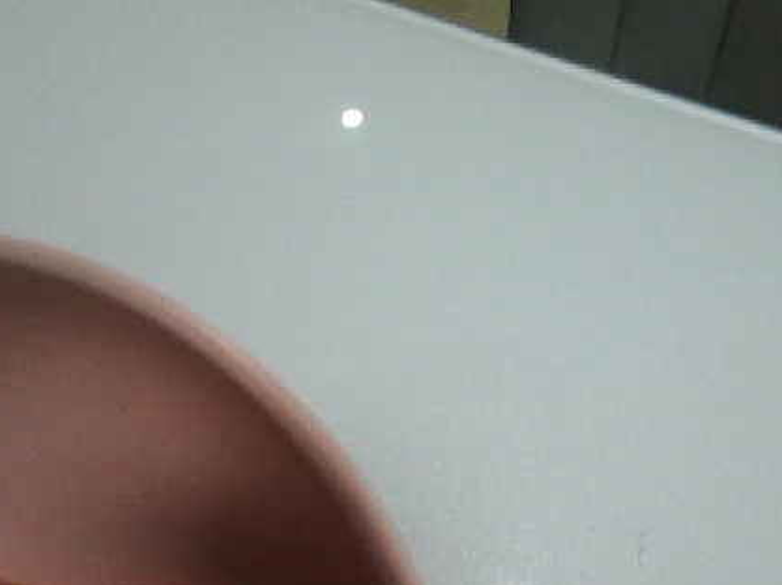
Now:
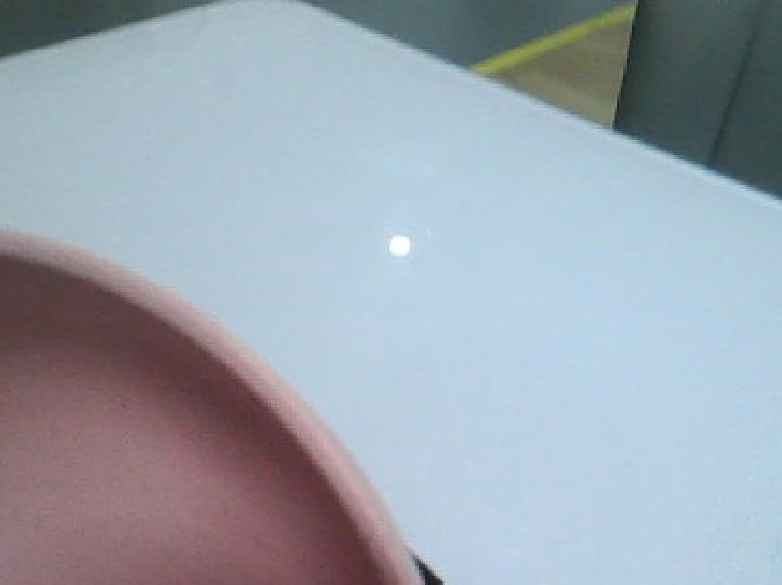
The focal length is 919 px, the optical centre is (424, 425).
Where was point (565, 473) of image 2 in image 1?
[417, 488]
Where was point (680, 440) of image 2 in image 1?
[541, 425]
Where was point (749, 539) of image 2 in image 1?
[612, 533]
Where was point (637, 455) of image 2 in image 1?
[494, 452]
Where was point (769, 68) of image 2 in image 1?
out of view
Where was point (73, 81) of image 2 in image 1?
out of view
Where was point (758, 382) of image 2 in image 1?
[627, 338]
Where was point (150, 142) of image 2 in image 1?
out of view
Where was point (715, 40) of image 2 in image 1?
out of view
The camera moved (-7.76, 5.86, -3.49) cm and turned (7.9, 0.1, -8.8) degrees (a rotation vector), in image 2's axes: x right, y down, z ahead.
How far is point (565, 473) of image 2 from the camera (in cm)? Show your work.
Same point in image 1: (417, 488)
Lens distortion: small
With the camera's turn undone = (417, 488) rotated by (-7.9, -0.1, 8.8) degrees = (396, 615)
Parallax in x = 396 − 565 = -169 px
Pixels from centre = 396 − 424 = -28 px
Depth = (focal length × move right − pixels from centre × move ahead) / parallax = (919 × (-7.76) − (-28) × (-3.49)) / (-169) = (-7131.44 − 97.72) / (-169) = -7229.16 / (-169) = 42.8 cm
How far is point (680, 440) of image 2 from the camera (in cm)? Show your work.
Same point in image 1: (541, 425)
Lens distortion: small
With the camera's turn undone = (541, 425) rotated by (-7.9, -0.1, 8.8) degrees = (529, 570)
Parallax in x = 529 − 680 = -151 px
Pixels from centre = 529 − 424 = 105 px
Depth = (focal length × move right − pixels from centre × move ahead) / parallax = (919 × (-7.76) − 105 × (-3.49)) / (-151) = (-7131.44 − (-366.45)) / (-151) = -6764.99 / (-151) = 44.8 cm
